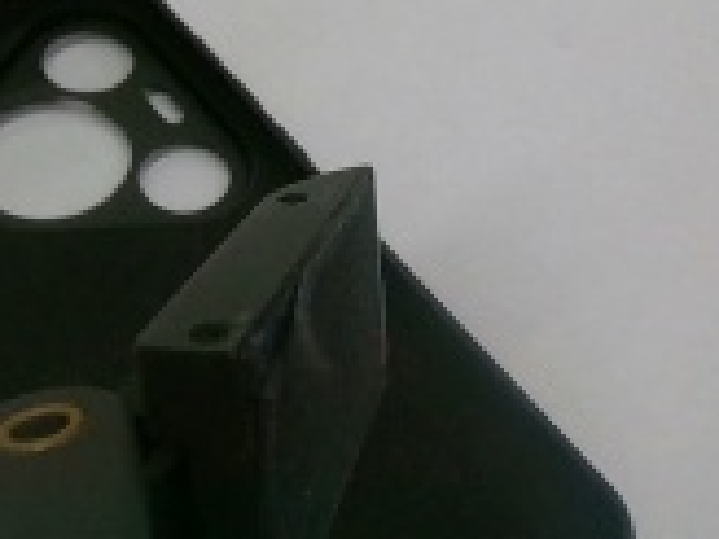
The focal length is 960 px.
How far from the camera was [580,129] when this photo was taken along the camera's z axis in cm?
22.2

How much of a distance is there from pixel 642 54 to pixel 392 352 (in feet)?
0.36

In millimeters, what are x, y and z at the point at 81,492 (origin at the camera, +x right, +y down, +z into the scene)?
(-18, 15, 69)

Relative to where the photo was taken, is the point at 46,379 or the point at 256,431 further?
the point at 46,379

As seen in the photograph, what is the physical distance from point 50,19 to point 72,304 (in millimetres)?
71

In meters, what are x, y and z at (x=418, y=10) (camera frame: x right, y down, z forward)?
(0.015, -0.064, 0.237)

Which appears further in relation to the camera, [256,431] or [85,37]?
[85,37]

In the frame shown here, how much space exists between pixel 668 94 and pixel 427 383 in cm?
10.5

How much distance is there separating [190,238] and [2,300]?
3.3cm

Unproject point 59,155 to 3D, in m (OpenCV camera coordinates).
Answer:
(-0.058, -0.023, 0.206)

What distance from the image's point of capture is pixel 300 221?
9.5cm

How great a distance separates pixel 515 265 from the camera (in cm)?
20.2

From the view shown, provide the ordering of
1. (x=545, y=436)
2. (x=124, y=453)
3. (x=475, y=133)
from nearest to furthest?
(x=124, y=453)
(x=545, y=436)
(x=475, y=133)

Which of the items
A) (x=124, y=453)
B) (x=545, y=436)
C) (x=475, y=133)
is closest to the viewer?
(x=124, y=453)

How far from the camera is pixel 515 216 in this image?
0.21 m

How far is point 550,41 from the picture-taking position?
0.24 meters

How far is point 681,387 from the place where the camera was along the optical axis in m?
0.19

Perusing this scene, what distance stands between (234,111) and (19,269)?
52mm

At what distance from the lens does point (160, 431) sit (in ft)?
0.25

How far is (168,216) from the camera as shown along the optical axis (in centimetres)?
19.8

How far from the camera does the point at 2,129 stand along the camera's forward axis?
0.682 feet

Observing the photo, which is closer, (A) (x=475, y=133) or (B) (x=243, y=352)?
(B) (x=243, y=352)

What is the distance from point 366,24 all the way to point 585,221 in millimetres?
73
